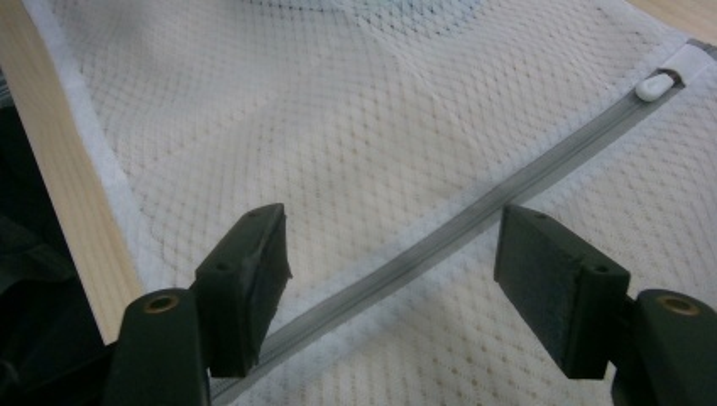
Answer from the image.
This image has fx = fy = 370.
<question>Please estimate how far the grey zipper @ (440, 242) lies from the spot at (592, 279). (Unit: cm) Round it. Tell me briefly.</question>
<answer>Around 9 centimetres.</answer>
<question>Would you say the grey zipper @ (440, 242) sits under 24 centimetres away from the camera? Yes or no?</question>
<answer>Yes.</answer>
<question>So how far away from us is the spot at (607, 56) in this picture? (Unit: cm) Round it. Answer in a sentence.</question>
<answer>The depth is 20 centimetres.</answer>
<question>What's the distance from my viewpoint to the spot at (325, 354)? (Unit: cm) Round it. Answer in a sentence.</question>
<answer>That's 14 centimetres.</answer>
<question>What's the camera depth reading for the spot at (100, 92)? (Unit: cm) Round it. Answer in a sentence.</question>
<answer>It's about 20 centimetres away.</answer>
<question>Relative to the camera, is the spot at (645, 88) farther off than the spot at (592, 279)? Yes or no?</question>
<answer>Yes.</answer>
<question>Which is closer: the spot at (372, 359), the spot at (613, 175)? Answer in a sentence.</question>
<answer>Pretty sure it's the spot at (372, 359).</answer>
